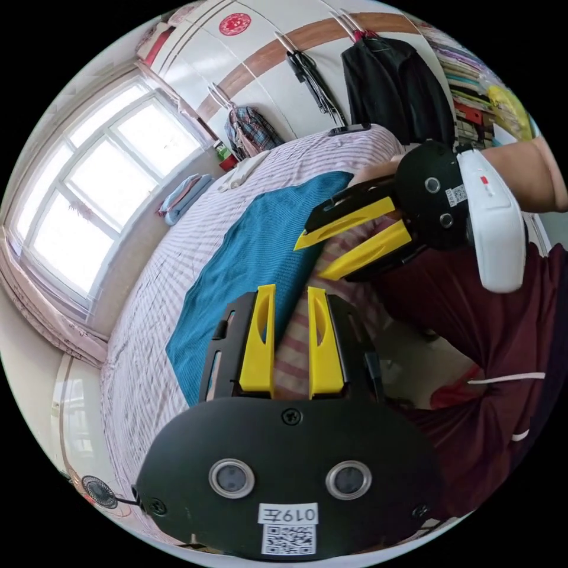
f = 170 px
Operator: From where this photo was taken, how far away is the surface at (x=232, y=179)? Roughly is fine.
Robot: 49 in
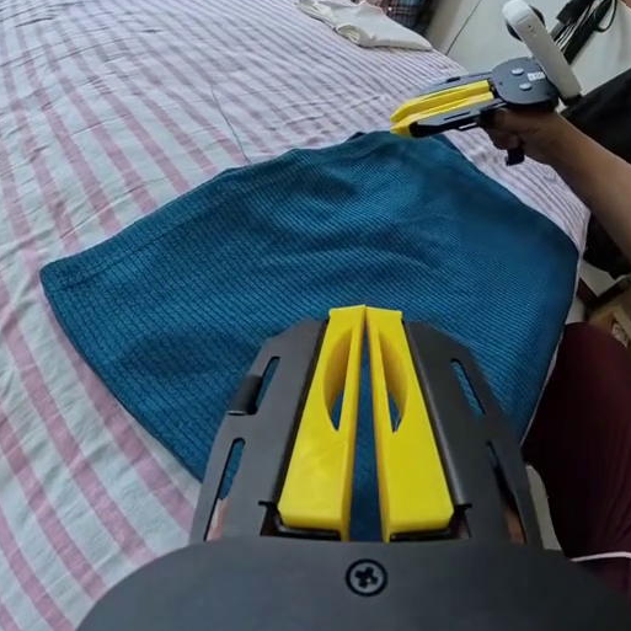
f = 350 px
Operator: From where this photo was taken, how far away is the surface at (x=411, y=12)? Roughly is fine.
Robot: 65 in
